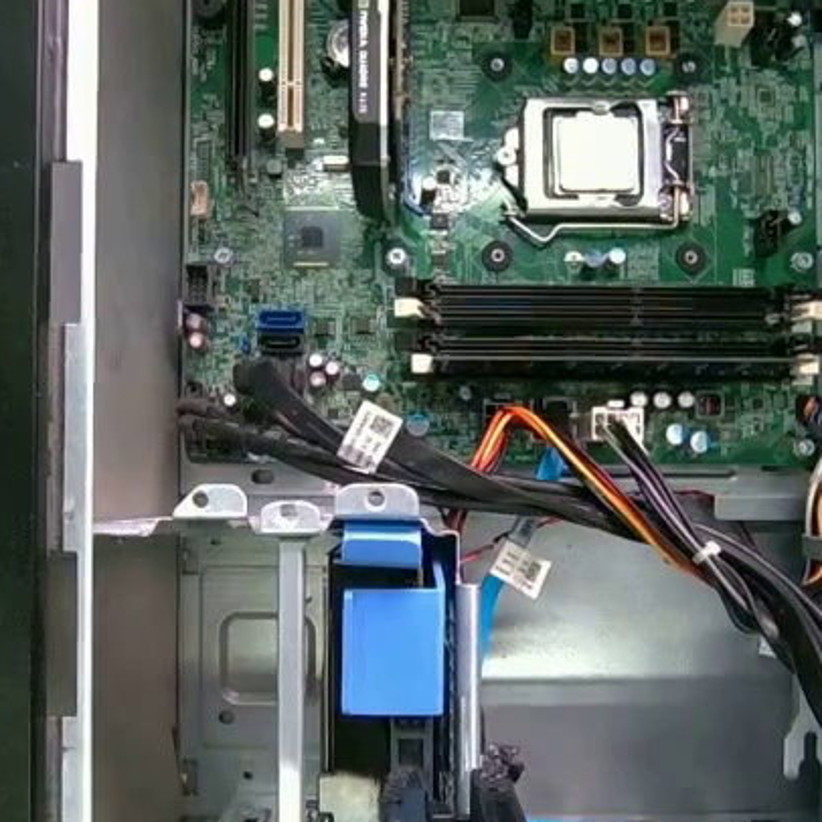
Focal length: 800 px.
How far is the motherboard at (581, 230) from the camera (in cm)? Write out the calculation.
True span ≈ 24.4 cm
Edges: (187, 230), (816, 230)
Apparent span = 816 - 187 = 629 px
Depth = focal length × true span / apparent span = 800 × 24.4 / 629 = 31.0 cm
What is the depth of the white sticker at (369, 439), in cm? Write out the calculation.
True span ≈ 1.8 cm
Edges: (357, 464), (384, 409)
Apparent span = √((384 - 357)² + (464 - 409)²) = 61 px
Depth = focal length × true span / apparent span = 800 × 1.8 / 61 = 23.6 cm
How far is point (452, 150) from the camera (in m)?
0.308
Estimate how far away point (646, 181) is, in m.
0.304
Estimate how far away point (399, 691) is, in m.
0.164
